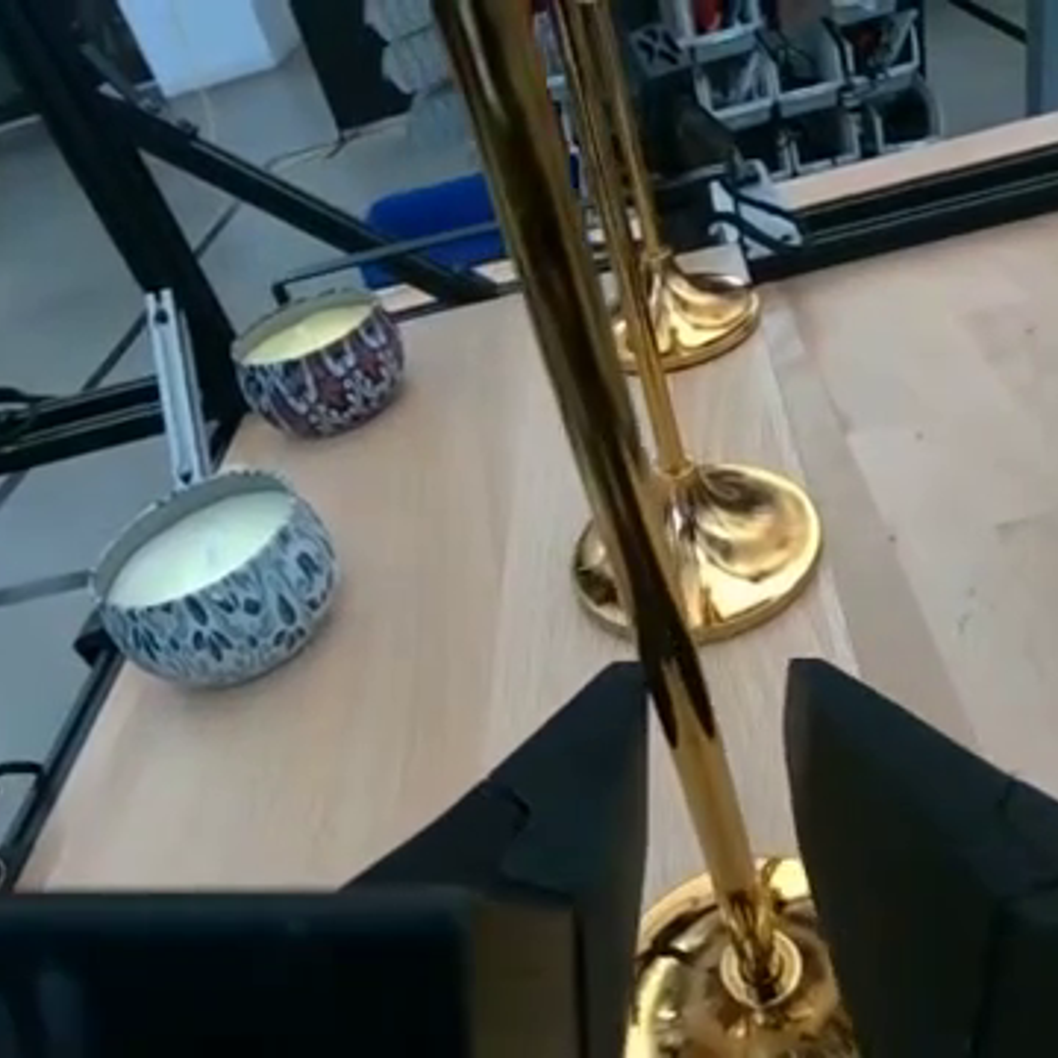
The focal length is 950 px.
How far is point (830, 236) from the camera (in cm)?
69.5
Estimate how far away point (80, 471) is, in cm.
267.7
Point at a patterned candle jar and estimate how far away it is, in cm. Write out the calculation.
Position in the image: (318, 354)
Edges: (246, 392), (402, 339)
Size in pixels = sqrt((402 - 246)^2 + (392 - 339)^2) = 165 px
Real size ≈ 6.0 cm
Depth = focal length * real size / size in pixels = 950 * 6.0 / 165 = 34.5 cm
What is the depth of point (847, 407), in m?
0.55
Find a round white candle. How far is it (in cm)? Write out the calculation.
Position in the image: (216, 539)
Edges: (109, 593), (288, 504)
Size in pixels = sqrt((288 - 109)^2 + (593 - 504)^2) = 200 px
Real size ≈ 5.3 cm
Depth = focal length * real size / size in pixels = 950 * 5.3 / 200 = 25.2 cm
